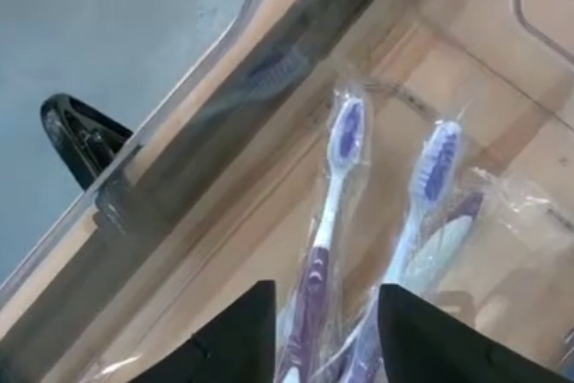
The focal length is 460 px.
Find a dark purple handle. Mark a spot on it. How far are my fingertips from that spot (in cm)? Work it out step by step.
Where the fingertips would meet: pixel (331, 312), depth ≈ 11.0 cm
Dark purple handle: pixel (301, 348), depth ≈ 17.3 cm
Ahead = object depth − fingertip depth = 17.3 − 11.0 = 6.3 cm
Right of the fingertips ≈ -0.6 cm
Down from the fingertips ≈ 2.5 cm
Total distance = √(ahead² + right² + down²) = √(6.3² + (-0.6)² + 2.5²) = 6.8 cm
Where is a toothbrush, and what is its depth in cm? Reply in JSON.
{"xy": [309, 300], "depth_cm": 17.8}
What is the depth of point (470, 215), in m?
0.187
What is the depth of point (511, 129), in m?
0.189
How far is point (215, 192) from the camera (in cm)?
20.0
